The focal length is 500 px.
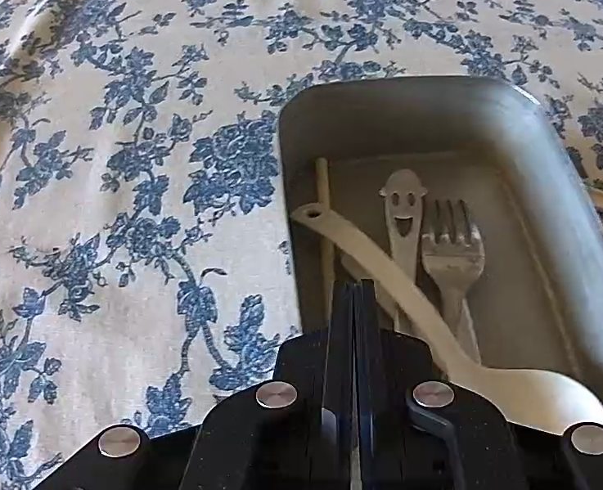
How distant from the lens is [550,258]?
0.217 metres

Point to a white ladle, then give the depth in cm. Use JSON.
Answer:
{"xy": [437, 325], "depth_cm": 18.4}

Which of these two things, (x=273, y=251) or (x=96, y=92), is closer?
(x=273, y=251)

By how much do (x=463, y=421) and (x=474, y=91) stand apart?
18.5cm

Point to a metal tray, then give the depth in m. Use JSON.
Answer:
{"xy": [548, 202], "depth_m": 0.211}

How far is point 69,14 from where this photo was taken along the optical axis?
341 millimetres

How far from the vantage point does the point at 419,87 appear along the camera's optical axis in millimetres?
220

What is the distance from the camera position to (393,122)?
0.771 ft

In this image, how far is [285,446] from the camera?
0.258 feet

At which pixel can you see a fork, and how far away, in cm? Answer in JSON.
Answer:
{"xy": [457, 252], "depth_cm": 20.8}

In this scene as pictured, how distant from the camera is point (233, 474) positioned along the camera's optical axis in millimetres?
67

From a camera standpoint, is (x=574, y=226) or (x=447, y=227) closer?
(x=574, y=226)

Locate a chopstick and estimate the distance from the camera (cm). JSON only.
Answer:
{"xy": [323, 179], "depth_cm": 24.3}

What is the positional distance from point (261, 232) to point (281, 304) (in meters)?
0.038

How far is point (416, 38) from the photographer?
314 mm

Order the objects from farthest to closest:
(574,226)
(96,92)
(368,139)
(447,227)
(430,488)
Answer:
(96,92)
(368,139)
(447,227)
(574,226)
(430,488)

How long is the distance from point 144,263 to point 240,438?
168 millimetres

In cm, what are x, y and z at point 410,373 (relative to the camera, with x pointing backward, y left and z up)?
(-9.0, -2.0, -2.4)

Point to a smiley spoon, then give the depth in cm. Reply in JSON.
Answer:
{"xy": [404, 207], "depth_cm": 22.2}

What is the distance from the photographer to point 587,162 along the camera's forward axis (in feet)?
0.843

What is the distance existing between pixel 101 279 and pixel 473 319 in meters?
0.170

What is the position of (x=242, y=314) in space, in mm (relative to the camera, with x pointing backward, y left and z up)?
(-216, 26, -30)
